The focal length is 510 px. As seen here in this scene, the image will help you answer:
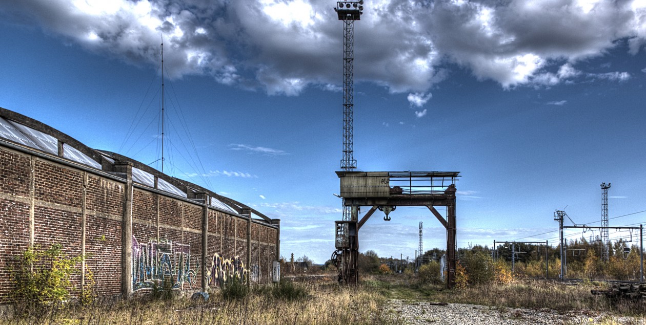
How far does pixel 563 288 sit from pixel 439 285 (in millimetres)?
9944

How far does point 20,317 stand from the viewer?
40.2 ft

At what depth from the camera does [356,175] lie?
31.9 m

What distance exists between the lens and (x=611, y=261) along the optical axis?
46281mm

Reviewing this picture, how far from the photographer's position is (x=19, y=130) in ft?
54.3

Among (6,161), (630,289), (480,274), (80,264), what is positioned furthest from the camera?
(480,274)

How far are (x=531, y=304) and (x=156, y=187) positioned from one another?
1725 centimetres

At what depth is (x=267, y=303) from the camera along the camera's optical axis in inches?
588

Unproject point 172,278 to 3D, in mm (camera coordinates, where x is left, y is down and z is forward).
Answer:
(6312, 4844, 21438)

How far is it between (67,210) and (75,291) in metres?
2.48

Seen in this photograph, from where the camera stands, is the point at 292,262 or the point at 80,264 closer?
the point at 80,264

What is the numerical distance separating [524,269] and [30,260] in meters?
48.9

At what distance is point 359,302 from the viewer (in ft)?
66.0

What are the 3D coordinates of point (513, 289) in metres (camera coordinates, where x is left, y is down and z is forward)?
(-9.98, 6.66, 26.86)

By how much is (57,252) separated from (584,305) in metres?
18.4

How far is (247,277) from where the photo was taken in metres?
30.0

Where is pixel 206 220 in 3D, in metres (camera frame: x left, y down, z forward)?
(5.72, 2.86, 25.28)

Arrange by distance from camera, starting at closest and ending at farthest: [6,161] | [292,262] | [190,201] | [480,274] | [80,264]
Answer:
[6,161]
[80,264]
[190,201]
[480,274]
[292,262]

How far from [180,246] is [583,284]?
22.4 m

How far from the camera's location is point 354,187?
31.7 m

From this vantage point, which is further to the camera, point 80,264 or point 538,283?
point 538,283

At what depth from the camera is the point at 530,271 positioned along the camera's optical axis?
2071 inches
